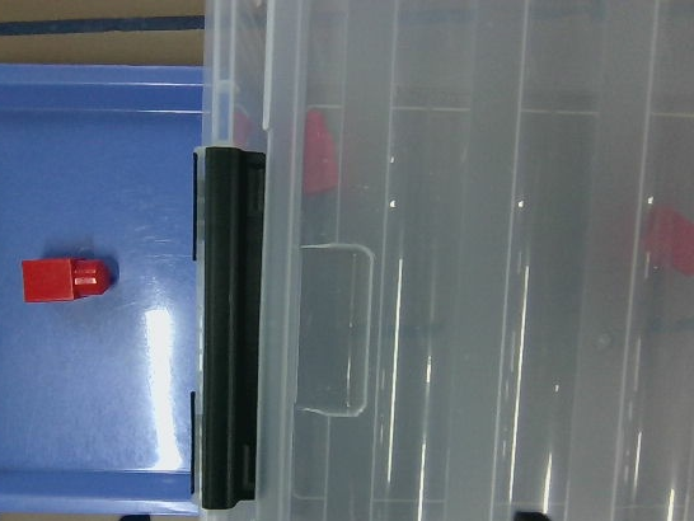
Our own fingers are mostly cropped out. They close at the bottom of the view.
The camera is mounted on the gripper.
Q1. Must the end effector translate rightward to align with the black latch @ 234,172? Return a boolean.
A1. false

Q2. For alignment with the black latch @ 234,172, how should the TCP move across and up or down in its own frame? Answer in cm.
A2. left: 3.9, up: 10.9

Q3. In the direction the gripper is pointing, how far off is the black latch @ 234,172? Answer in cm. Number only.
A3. 13.3

